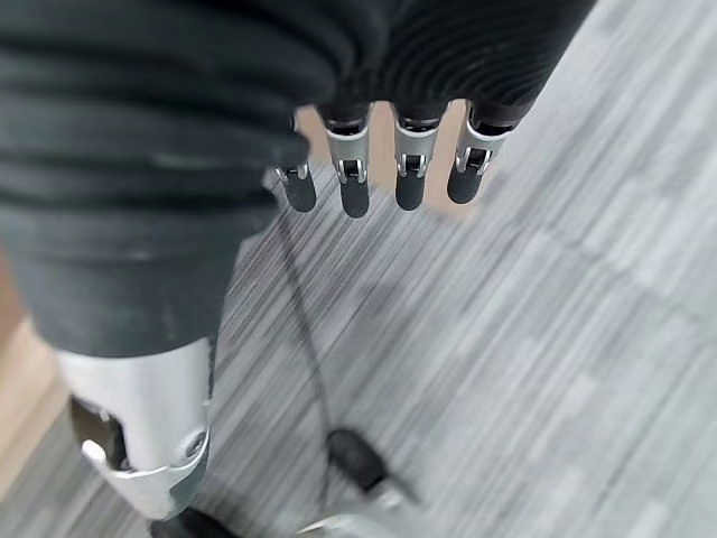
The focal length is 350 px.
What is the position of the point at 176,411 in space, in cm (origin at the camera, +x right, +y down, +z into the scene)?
(-3.3, 2.5, 7.0)

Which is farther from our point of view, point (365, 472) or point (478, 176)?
point (365, 472)

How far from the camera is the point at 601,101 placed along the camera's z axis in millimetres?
607

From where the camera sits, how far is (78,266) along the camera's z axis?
6.0cm

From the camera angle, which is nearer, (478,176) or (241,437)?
(478,176)

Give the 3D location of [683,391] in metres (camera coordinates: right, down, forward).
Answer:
(0.528, 0.163, 0.544)

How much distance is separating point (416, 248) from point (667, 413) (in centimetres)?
46.2

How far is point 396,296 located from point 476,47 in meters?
0.546

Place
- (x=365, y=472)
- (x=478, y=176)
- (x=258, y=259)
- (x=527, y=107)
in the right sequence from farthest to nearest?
(x=258, y=259), (x=365, y=472), (x=478, y=176), (x=527, y=107)

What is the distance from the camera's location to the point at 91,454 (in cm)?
7.0

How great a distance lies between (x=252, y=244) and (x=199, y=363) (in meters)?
0.594

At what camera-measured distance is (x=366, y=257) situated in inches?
24.25

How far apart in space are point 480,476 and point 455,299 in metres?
0.282

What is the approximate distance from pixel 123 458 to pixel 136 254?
0.137 feet

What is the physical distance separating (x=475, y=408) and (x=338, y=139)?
0.544m

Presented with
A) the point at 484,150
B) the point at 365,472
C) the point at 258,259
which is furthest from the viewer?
the point at 258,259

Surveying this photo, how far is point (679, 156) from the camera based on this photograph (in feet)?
1.915

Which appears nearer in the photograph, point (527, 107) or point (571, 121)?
point (527, 107)

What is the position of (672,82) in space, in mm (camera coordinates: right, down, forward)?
(567, -352, 598)

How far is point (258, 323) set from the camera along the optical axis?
24.51 inches

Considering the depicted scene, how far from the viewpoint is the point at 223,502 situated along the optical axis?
0.595 meters

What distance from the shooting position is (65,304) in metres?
0.063

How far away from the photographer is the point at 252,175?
6.0cm
